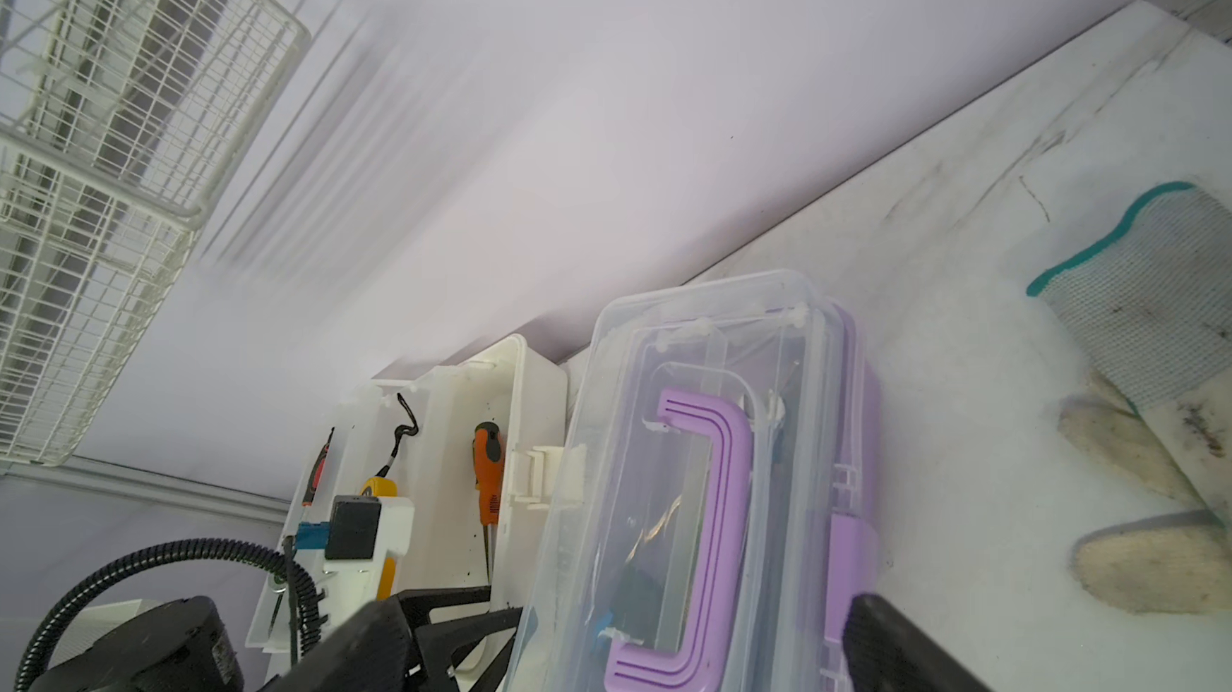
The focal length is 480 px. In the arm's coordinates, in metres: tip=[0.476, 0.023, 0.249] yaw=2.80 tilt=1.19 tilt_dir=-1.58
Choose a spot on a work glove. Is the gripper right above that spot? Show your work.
Work glove: at (1159, 269)
Spot straight below the gripper: (901, 680)
Offset right in the image ≈ 0.154 m
Offset up in the image ≈ 0.134 m
Image right, in the arm's axes = (cos(yaw), sin(yaw)) = (cos(2.80), sin(2.80)) = (-0.942, 0.335)
Image up, in the arm's axes = (-sin(yaw), cos(yaw)) = (-0.335, -0.942)
Move = offset right · image right + offset up · image up = 0.154 · (-0.942, 0.335) + 0.134 · (-0.335, -0.942) = (-0.190, -0.075) m
Target = tip + move = (0.476, 0.023) + (-0.190, -0.075) = (0.286, -0.052) m
Distance to move = √((-0.190)² + (-0.075)²) = 0.204 m
Lined up (within 0.02 m)? 0.204 ≥ 0.02, so no
